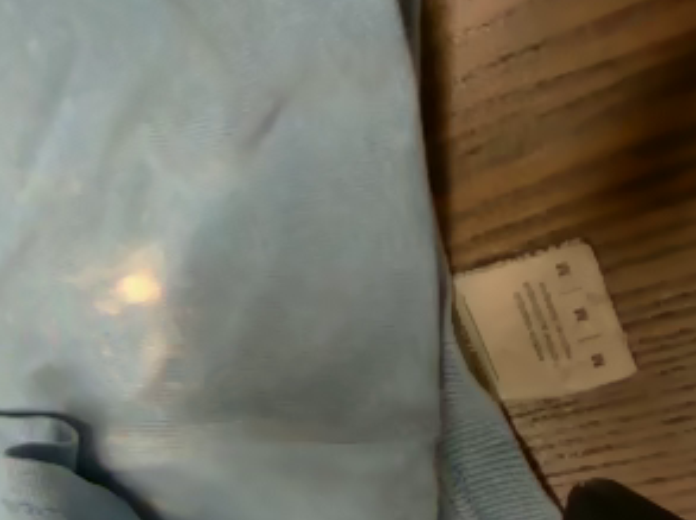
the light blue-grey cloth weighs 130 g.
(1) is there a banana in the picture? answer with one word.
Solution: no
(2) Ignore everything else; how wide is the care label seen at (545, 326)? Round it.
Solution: ~3 centimeters
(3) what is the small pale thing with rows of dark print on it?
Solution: it's a fabric tag attached to a garment.
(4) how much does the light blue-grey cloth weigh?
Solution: 130 g
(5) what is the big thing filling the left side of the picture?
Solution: it's a piece of light blue-grey fabric, likely clothing.
